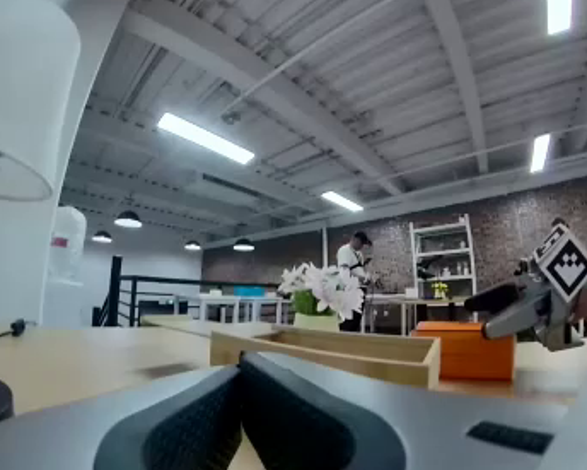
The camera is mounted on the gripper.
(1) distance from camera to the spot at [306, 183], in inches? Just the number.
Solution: 172.1
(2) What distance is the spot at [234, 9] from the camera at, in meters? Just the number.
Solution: 1.502
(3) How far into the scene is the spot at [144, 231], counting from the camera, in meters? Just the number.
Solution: 4.420
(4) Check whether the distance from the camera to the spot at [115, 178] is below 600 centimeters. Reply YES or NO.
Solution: YES
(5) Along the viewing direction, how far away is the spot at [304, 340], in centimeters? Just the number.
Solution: 33.2
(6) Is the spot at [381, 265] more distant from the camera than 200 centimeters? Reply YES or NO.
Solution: YES
